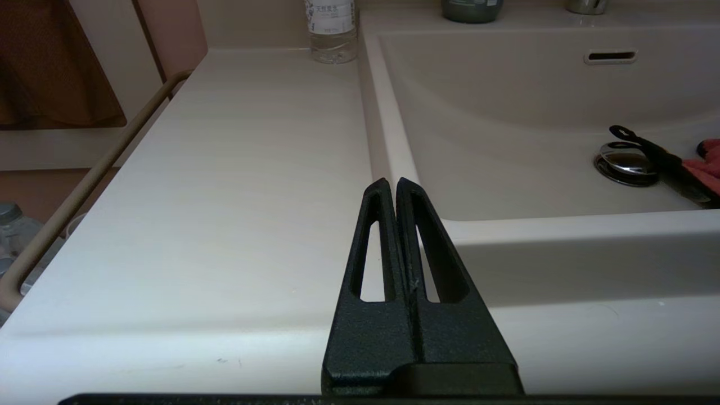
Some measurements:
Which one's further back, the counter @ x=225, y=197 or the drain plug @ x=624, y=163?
drain plug
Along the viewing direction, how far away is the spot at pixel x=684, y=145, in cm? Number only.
44.7
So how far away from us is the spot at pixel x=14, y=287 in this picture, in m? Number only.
0.254
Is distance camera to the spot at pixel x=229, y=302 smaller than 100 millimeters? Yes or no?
no
